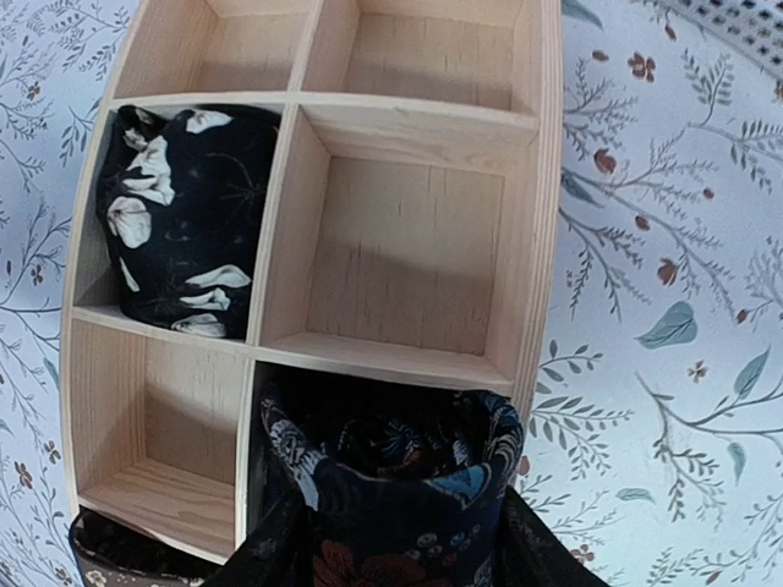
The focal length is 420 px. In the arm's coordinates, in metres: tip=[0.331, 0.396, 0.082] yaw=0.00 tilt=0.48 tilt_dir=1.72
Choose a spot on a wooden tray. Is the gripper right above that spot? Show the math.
Wooden tray: at (404, 269)
Where the gripper would land: (398, 504)
Offset right in the picture ≈ -0.001 m
Offset up in the picture ≈ 0.063 m
Picture right, in the arm's axes = (cos(yaw), sin(yaw)) = (cos(0.00), sin(0.00)) = (1.000, 0.000)
Picture up, in the arm's axes = (-sin(yaw), cos(yaw)) = (0.000, 1.000)
Move = offset right · picture right + offset up · picture up = -0.001 · (1.000, 0.000) + 0.063 · (0.000, 1.000) = (-0.001, 0.063) m
Goal = tip + move = (0.331, 0.396) + (-0.001, 0.063) = (0.330, 0.459) m
Length of the move = √((-0.001)² + 0.063²) = 0.063 m
Lined up (within 0.02 m)? 0.063 ≥ 0.02, so no
